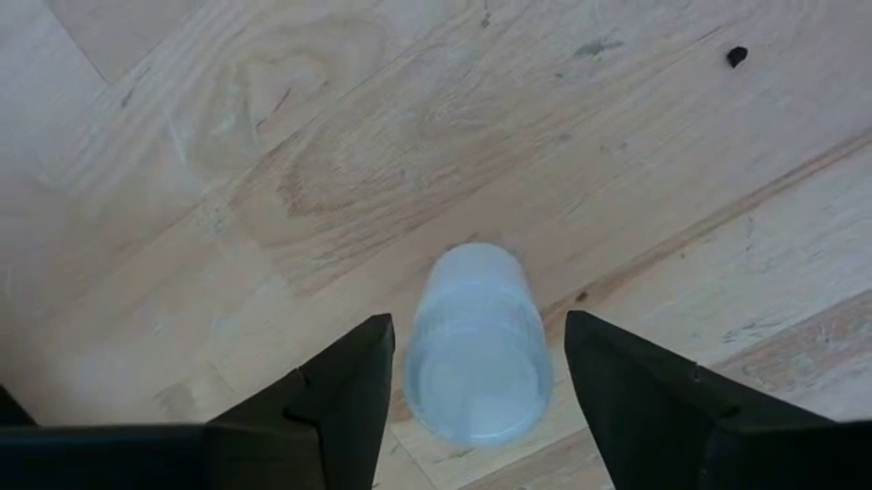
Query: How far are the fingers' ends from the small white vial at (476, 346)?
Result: 0.012 meters
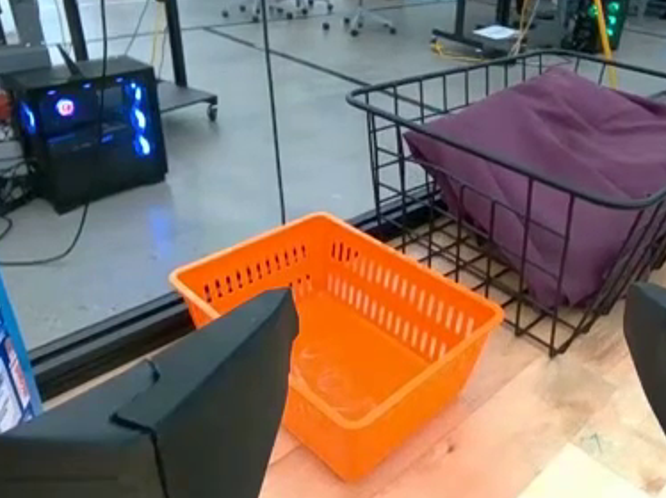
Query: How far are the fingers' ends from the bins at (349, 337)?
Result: 0.259 meters
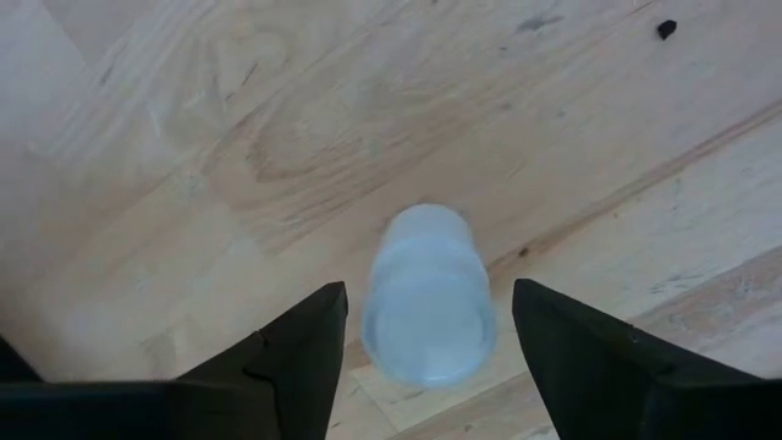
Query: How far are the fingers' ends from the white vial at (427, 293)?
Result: 0.015 meters
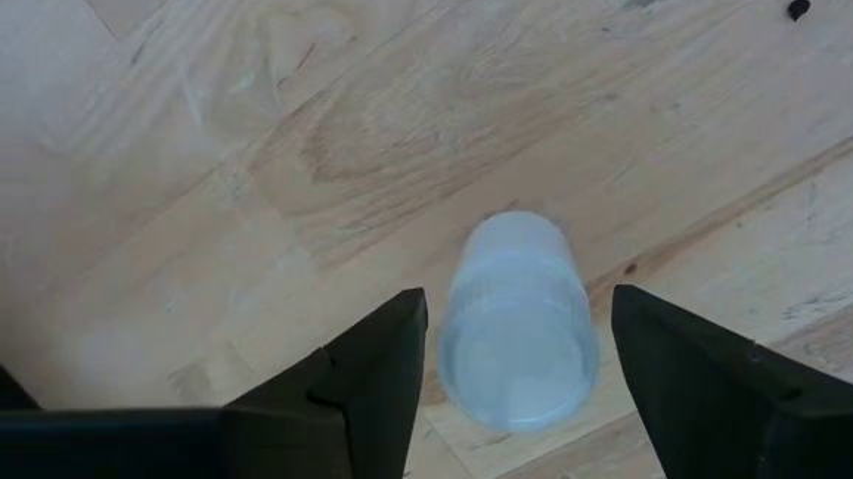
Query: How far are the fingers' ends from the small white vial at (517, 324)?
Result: 0.013 meters
